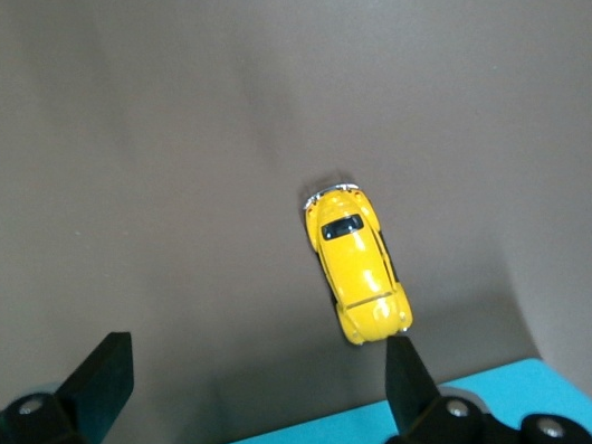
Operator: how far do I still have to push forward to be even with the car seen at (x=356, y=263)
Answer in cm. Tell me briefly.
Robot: Roughly 10.3cm.
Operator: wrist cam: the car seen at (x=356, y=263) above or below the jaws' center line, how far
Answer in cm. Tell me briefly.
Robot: A correction of 0.1cm up.
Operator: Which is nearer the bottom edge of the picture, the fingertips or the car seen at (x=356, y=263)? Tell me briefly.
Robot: The fingertips are closer to the bottom edge than the car seen at (x=356, y=263).
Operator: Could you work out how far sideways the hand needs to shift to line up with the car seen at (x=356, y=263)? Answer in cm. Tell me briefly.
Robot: About 5.2cm right.
